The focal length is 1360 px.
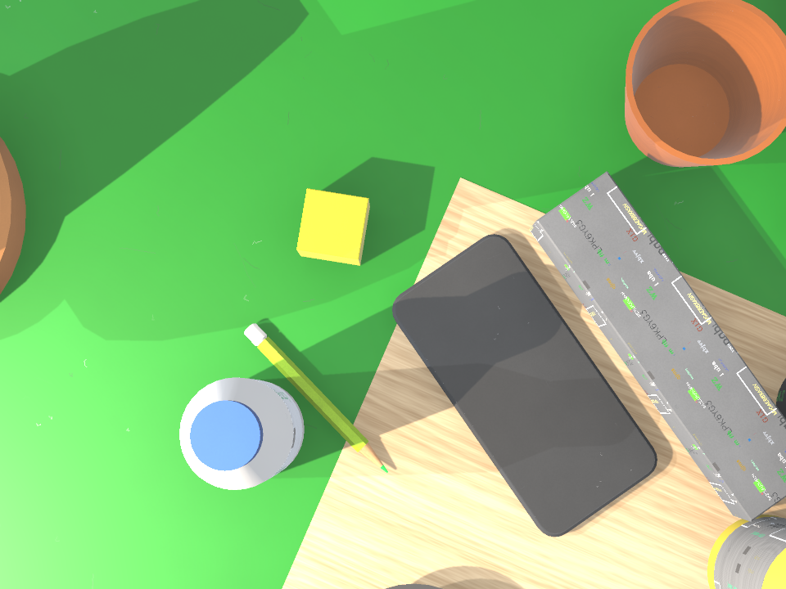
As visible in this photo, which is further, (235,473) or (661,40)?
(661,40)

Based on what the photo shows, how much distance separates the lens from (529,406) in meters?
0.70

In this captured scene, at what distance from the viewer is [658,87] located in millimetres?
714

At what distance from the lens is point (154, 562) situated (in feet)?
2.29

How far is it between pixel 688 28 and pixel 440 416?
23.1cm

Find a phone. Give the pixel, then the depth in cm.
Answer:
[524, 385], 69.7 cm

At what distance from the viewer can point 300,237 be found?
26.80 inches

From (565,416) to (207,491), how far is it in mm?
188

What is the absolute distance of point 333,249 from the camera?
680 millimetres

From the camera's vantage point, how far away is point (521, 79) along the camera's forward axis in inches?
28.29

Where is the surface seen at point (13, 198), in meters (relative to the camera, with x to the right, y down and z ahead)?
(-0.191, -0.048, 0.688)

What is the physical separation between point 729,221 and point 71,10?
14.33 inches

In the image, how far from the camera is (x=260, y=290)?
71.0 cm

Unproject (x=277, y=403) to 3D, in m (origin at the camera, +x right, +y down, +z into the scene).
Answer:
(-0.052, 0.049, 0.617)

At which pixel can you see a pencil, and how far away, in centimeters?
[312,393], 69.8 centimeters

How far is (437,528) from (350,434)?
66 millimetres

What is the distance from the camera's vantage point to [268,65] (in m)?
0.72

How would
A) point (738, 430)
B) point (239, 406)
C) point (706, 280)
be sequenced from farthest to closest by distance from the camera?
point (706, 280) → point (738, 430) → point (239, 406)

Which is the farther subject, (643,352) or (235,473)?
(643,352)
